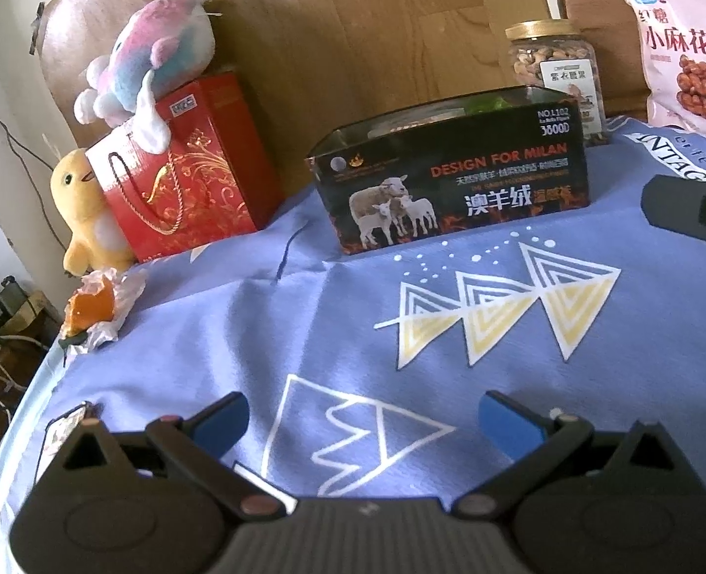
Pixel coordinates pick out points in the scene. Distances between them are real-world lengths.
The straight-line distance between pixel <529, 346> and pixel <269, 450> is 0.138m.
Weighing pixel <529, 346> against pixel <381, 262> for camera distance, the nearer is pixel <529, 346>.
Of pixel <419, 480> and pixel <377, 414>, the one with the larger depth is pixel <377, 414>.
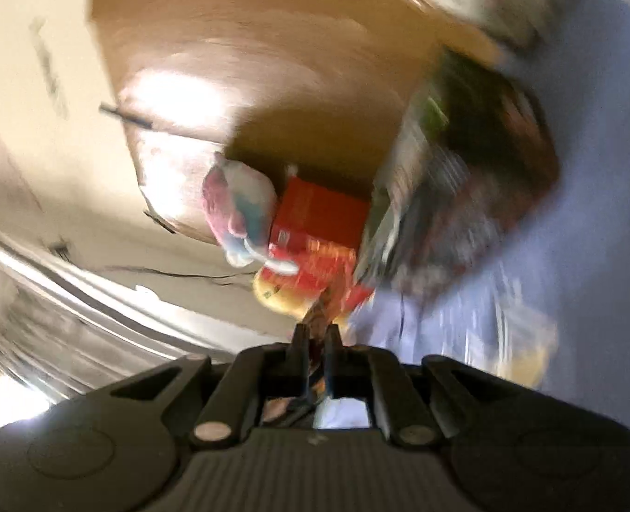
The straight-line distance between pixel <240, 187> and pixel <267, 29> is 0.239m.
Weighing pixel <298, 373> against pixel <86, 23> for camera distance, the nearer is pixel <298, 373>.
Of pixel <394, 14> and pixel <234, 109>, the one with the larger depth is pixel <234, 109>.
